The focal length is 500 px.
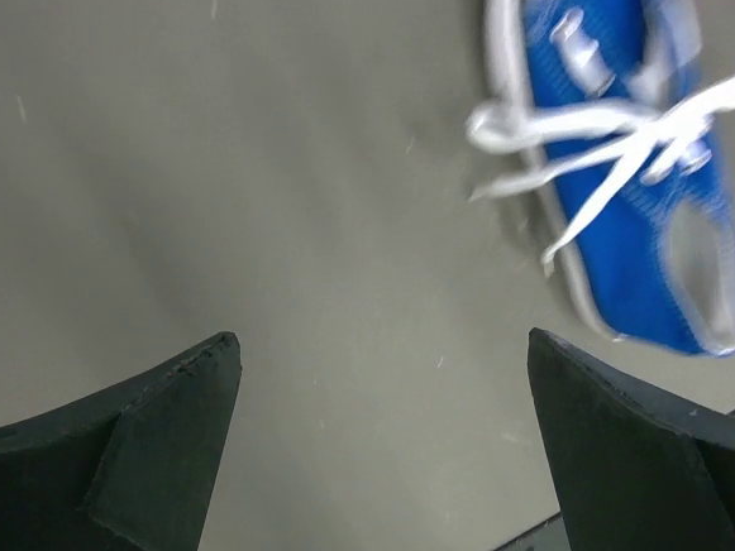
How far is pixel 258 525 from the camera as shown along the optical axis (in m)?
0.31

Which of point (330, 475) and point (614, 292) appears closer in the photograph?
point (614, 292)

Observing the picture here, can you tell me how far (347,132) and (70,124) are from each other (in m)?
0.14

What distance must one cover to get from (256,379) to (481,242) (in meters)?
0.15

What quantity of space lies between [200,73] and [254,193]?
0.07 m

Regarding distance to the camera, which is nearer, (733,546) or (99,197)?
(733,546)

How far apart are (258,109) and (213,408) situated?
17.8 centimetres

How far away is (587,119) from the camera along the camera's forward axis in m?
0.23

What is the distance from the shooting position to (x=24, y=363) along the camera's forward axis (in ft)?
0.87

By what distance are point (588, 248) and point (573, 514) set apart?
0.19 metres

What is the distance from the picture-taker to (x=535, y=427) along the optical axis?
1.064ft

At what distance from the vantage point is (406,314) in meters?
0.29

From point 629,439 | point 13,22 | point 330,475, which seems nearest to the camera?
point 629,439

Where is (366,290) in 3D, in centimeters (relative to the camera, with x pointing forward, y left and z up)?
(28.6, 0.1, -0.8)

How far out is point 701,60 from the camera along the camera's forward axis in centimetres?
29.0

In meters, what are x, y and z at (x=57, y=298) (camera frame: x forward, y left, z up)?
(0.260, 0.162, -0.012)

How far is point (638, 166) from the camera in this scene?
0.766 ft

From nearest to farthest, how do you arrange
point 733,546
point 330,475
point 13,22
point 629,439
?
point 733,546, point 629,439, point 13,22, point 330,475

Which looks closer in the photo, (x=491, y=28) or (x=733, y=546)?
(x=733, y=546)

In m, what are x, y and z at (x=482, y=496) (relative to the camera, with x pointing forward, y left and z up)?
(0.329, -0.078, -0.149)

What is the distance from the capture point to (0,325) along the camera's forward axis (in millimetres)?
258

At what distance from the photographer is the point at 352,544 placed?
320 millimetres

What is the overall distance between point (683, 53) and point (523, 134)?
8.2 centimetres
